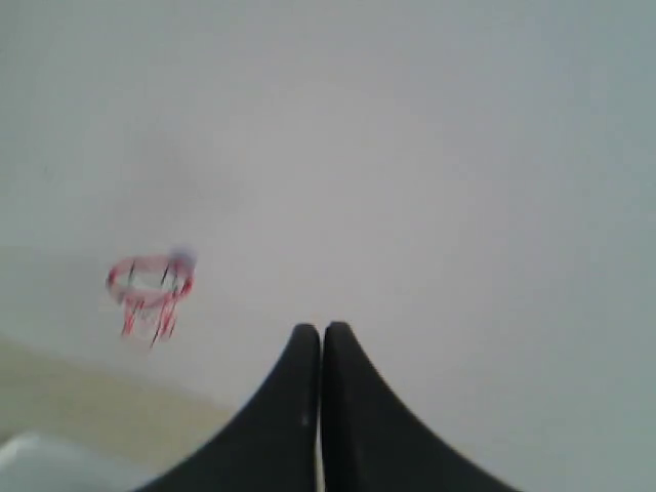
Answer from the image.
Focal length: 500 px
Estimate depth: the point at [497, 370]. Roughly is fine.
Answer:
26 in
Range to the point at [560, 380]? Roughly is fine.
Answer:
26 in
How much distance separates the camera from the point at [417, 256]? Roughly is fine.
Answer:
26 in
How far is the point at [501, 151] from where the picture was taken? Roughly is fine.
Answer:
24 in
